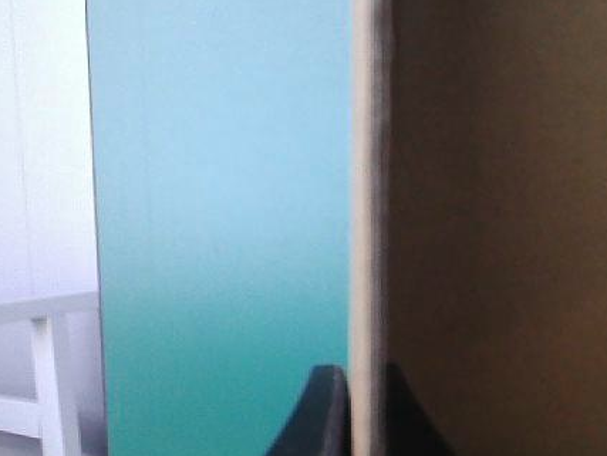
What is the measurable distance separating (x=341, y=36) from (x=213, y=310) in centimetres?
16.0

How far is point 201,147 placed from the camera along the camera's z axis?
0.375m

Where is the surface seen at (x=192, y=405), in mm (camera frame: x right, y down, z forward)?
(-61, 98, 393)

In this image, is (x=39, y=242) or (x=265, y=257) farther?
(x=39, y=242)

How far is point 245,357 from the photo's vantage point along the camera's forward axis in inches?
14.29

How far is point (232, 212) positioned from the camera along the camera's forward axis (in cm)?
36.3

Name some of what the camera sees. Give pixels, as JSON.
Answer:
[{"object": "box", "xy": [583, 210]}]

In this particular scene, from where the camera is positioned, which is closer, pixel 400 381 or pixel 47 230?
pixel 400 381

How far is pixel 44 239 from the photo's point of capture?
143.7 centimetres

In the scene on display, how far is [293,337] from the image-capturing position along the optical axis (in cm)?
33.9

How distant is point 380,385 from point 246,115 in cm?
26.1

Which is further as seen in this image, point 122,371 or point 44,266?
point 44,266

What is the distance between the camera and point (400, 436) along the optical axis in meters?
0.090

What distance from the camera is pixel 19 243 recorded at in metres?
1.501

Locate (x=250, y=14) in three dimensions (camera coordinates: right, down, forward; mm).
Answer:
(-25, -103, 343)

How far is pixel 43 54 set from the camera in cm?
141.7

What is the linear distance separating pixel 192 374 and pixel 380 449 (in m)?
0.315

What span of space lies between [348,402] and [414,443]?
0.052 feet
